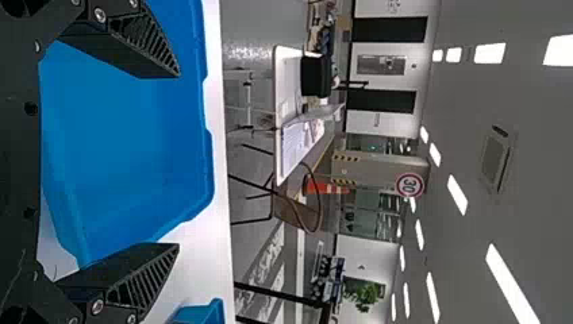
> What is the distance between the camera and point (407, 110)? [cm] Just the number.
868.5
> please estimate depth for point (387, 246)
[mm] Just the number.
8883
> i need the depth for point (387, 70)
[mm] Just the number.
8496
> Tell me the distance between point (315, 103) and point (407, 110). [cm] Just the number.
784.7
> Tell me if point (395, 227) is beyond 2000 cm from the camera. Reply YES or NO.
NO
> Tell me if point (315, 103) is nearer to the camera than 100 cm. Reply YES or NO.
NO
